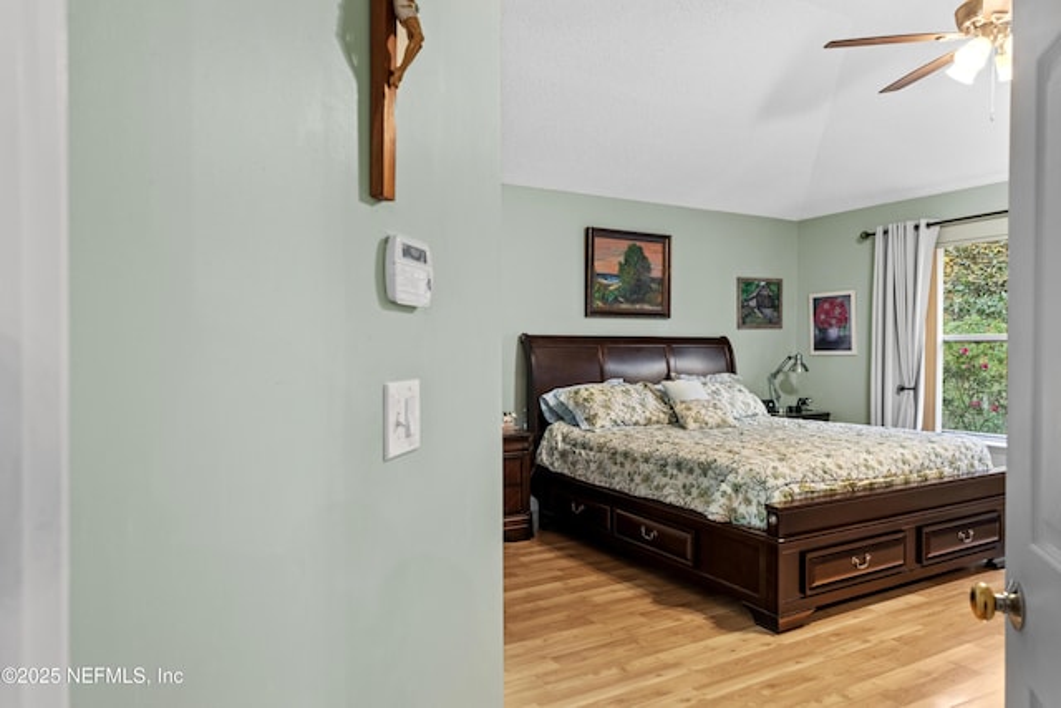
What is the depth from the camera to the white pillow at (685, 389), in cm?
487.1
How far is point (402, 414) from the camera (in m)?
0.97
